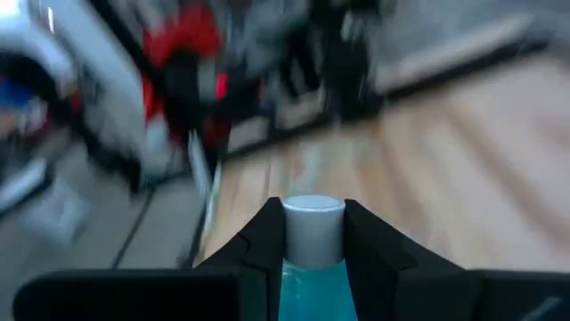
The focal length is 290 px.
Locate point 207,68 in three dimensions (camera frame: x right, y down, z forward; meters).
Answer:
(-0.341, -0.412, 1.273)

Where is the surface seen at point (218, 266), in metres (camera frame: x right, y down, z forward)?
(-0.014, 0.022, 0.060)

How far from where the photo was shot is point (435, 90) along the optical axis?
606 millimetres

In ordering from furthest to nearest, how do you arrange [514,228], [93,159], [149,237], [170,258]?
[149,237] > [170,258] > [93,159] > [514,228]

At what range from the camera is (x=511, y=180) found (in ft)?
1.270

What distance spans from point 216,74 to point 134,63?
554mm

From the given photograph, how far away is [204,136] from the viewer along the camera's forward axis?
0.673 metres

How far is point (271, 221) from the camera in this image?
0.084m

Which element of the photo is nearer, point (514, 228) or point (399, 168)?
point (514, 228)

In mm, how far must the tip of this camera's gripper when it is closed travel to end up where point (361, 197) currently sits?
385

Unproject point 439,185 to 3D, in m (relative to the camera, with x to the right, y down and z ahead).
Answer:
(0.231, 0.035, 0.430)

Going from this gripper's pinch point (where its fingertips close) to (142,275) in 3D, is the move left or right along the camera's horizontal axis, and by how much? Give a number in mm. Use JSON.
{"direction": "left", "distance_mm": 28}

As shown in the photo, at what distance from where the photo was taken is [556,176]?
366mm

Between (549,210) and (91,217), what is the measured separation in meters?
3.155

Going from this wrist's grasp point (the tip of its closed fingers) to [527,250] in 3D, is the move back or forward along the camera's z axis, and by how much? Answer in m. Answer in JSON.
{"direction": "forward", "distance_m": 0.210}

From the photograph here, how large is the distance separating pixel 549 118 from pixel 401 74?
1.072ft

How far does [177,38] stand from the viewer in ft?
4.903

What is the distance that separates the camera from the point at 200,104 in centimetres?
62.3

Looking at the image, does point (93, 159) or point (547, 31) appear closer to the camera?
point (547, 31)

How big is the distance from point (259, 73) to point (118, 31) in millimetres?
533

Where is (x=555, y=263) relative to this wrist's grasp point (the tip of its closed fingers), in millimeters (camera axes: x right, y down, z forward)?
(271, 88, 191)

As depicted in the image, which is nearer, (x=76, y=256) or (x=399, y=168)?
(x=399, y=168)

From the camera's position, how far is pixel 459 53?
66.0 cm

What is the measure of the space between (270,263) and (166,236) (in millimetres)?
2111

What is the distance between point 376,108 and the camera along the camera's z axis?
2.056ft

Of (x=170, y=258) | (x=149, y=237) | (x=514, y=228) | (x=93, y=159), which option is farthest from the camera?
(x=149, y=237)
